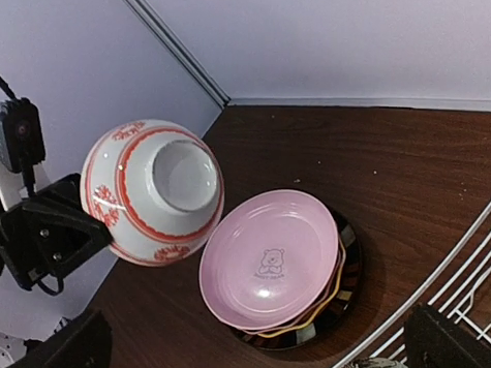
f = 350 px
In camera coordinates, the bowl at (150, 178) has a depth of 21 cm.
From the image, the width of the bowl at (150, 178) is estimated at 9 cm.
